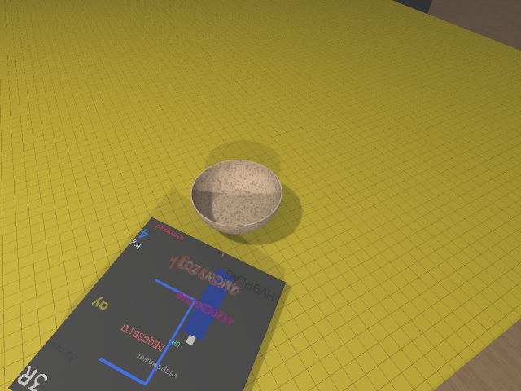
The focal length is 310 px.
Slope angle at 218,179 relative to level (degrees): 60°
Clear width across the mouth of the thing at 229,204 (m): 0.099 m
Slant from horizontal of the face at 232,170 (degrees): 70°
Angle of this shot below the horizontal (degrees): 48°
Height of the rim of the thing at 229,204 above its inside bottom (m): 0.034 m
